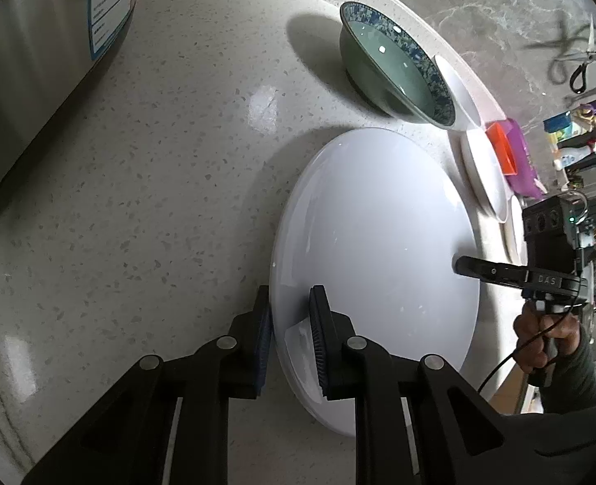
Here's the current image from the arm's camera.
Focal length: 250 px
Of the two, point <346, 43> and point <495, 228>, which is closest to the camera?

point <346, 43>

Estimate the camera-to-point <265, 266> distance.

5.7 inches

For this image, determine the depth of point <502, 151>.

13.8 inches

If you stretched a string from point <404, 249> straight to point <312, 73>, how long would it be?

6.6 inches

